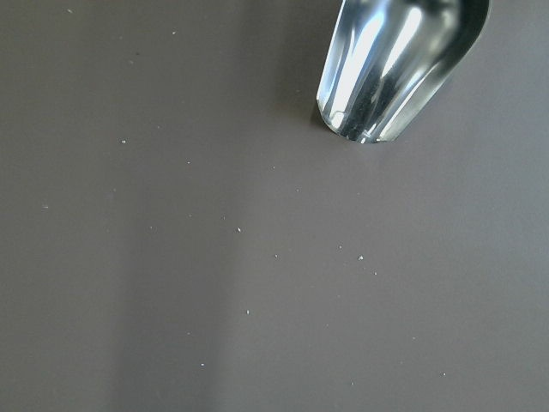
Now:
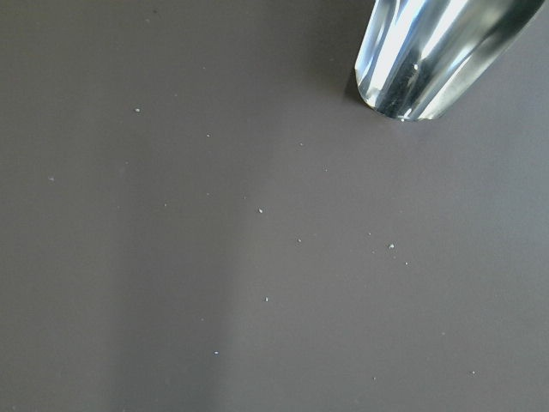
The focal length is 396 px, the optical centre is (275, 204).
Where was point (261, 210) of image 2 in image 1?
[239, 229]
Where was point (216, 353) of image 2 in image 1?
[202, 365]
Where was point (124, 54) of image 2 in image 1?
[110, 92]
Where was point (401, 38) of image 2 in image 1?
[357, 70]
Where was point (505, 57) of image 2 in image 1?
[454, 82]
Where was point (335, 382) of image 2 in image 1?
[316, 388]
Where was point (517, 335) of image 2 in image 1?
[483, 336]
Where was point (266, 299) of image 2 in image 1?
[247, 312]
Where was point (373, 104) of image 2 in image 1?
[336, 128]
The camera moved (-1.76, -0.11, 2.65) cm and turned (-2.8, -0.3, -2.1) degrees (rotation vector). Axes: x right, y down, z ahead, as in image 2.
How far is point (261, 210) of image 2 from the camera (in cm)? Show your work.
In image 1: (239, 229)
Lens distortion: small
Corrected for the turn = (239, 229) rotated by (2.8, 0.3, 2.1) degrees = (241, 208)
Parallax in x = 241 - 261 = -20 px
Pixels from centre = 241 - 275 = -34 px
Depth = (focal length * move right - pixels from centre * move ahead) / parallax = (396 * (-1.76) - (-34) * 2.65) / (-20) = (-696.96 - (-90.1)) / (-20) = -606.86 / (-20) = 30.3 cm
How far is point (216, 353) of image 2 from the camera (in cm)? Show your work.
In image 1: (202, 365)
Lens distortion: small
Corrected for the turn = (202, 365) rotated by (2.8, 0.3, 2.1) degrees = (200, 340)
Parallax in x = 200 - 216 = -16 px
Pixels from centre = 200 - 275 = -75 px
Depth = (focal length * move right - pixels from centre * move ahead) / parallax = (396 * (-1.76) - (-75) * 2.65) / (-16) = (-696.96 - (-198.75)) / (-16) = -498.21 / (-16) = 31.1 cm
